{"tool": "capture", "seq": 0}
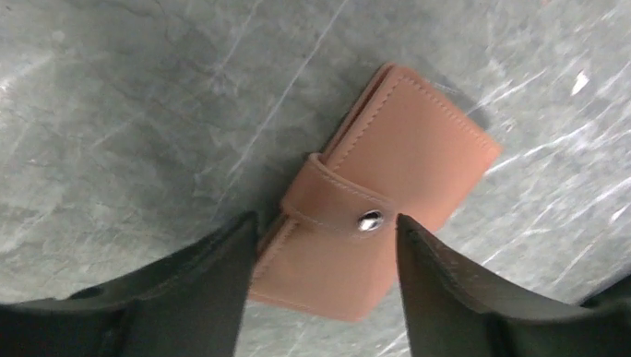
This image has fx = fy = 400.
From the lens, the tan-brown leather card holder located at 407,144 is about one hundred fifty-one millimetres away.
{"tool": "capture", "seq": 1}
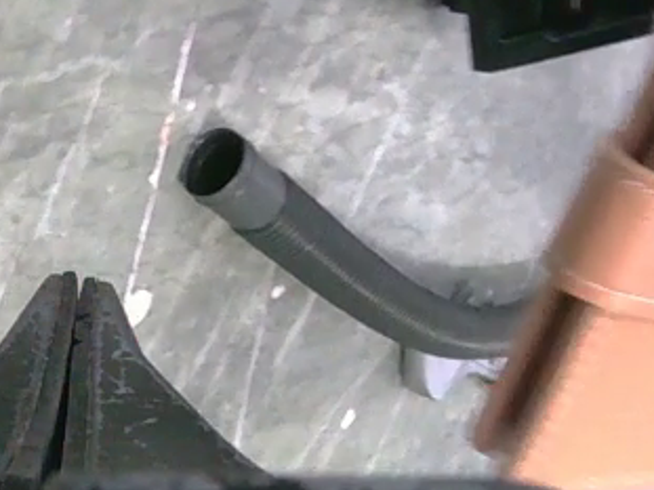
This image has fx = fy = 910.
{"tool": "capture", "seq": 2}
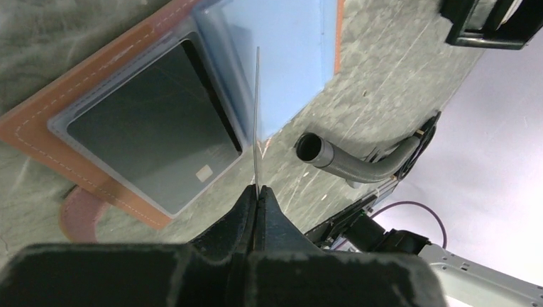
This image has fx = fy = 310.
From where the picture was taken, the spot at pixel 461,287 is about four hundred fifty-one millimetres away.
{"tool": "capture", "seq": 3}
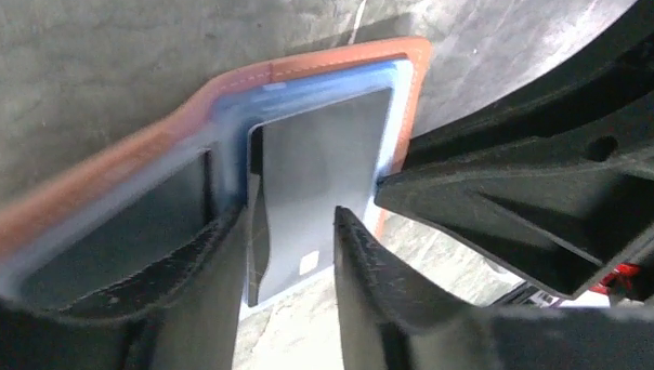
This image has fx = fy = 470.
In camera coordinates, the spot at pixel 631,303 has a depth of one hundred sixty-eight millimetres.
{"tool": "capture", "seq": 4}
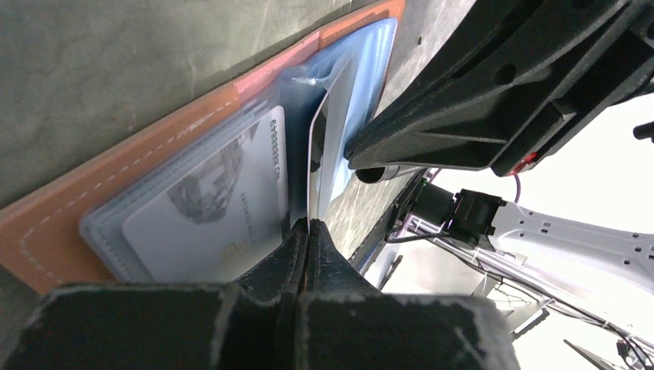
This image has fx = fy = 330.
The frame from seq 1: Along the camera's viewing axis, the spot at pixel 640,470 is one hundred eighty-four millimetres out.
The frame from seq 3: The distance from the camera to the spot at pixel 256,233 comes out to one hundred fifty-eight millimetres.
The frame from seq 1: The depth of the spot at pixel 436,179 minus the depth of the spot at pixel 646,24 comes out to sixty-six millimetres.
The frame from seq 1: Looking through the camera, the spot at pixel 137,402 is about ninety-one millimetres away.
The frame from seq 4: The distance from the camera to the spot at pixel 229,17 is eighty-one millimetres.
